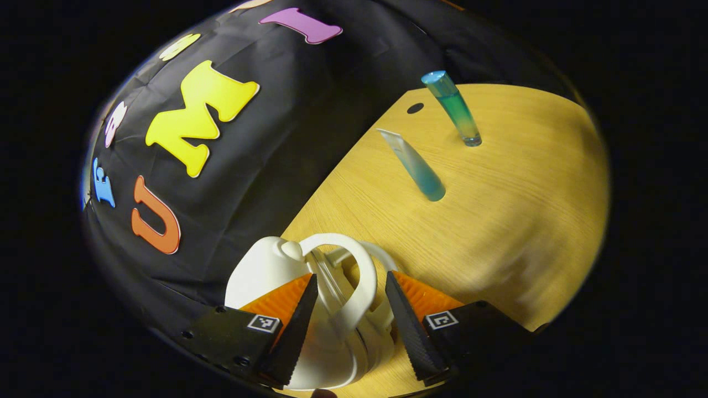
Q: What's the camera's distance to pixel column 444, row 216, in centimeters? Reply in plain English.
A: From the lens, pixel column 444, row 216 is about 22.6 centimeters away.
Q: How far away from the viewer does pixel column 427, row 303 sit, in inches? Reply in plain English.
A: From the lens, pixel column 427, row 303 is about 3.2 inches away.
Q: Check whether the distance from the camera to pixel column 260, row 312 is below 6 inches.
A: Yep
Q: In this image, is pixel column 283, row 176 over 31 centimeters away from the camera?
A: Yep
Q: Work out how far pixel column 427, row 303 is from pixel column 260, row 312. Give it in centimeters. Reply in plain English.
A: A string stretched from pixel column 427, row 303 to pixel column 260, row 312 would measure 10.0 centimeters.
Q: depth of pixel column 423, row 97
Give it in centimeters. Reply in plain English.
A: Along the camera's viewing axis, pixel column 423, row 97 is 43.0 centimeters out.
